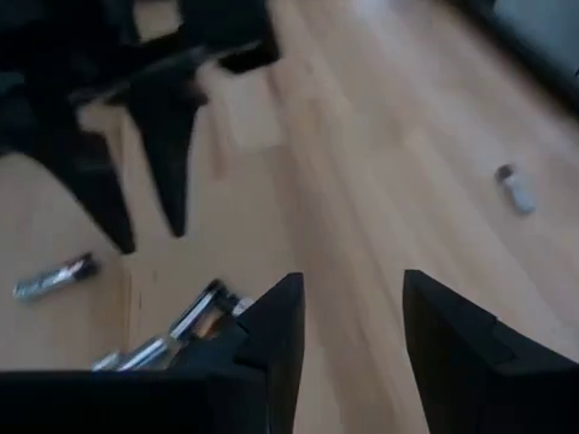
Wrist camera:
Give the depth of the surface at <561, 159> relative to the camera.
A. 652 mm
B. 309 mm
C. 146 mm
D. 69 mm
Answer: B
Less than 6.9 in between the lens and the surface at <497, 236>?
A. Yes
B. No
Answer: B
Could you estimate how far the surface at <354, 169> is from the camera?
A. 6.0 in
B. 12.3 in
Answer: B
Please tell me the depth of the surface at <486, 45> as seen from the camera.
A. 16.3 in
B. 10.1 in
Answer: A
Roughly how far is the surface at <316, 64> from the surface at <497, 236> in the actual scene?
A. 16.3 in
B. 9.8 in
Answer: B
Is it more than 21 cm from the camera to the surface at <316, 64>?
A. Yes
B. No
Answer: A
